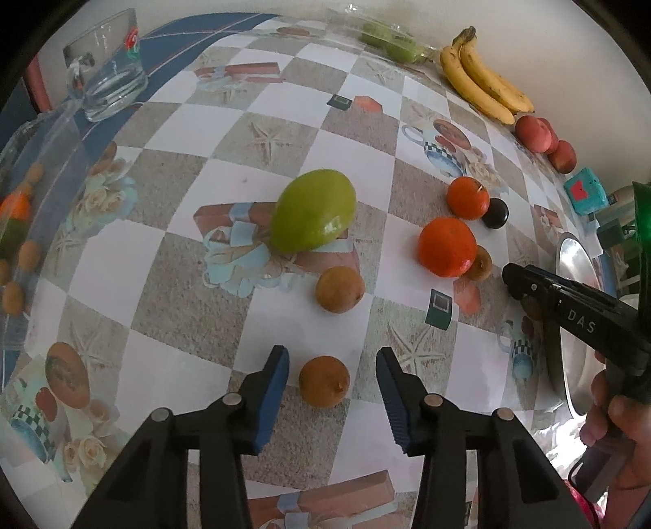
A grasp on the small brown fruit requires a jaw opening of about 0.025 metres.
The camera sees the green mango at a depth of 0.118 metres.
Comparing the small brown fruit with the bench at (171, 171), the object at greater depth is the bench.
